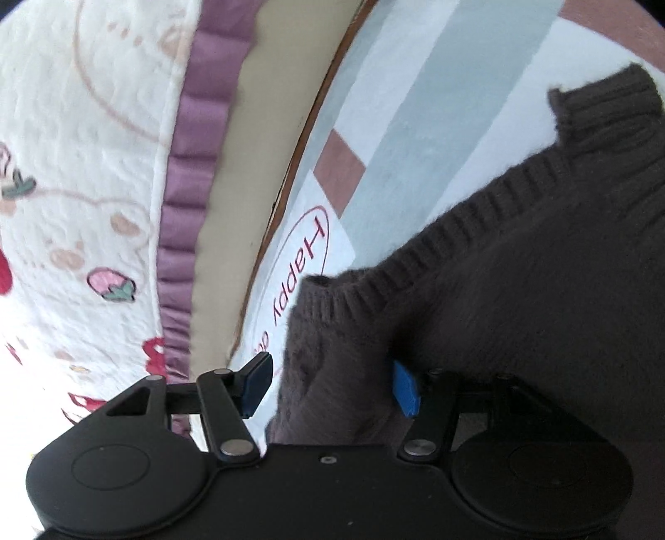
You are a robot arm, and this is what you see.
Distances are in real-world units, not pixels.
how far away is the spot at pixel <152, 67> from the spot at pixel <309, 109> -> 14.7 cm
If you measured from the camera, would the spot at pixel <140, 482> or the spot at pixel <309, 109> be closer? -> the spot at pixel <140, 482>
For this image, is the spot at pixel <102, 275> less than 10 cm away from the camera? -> no
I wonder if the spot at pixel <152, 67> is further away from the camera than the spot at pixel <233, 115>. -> no
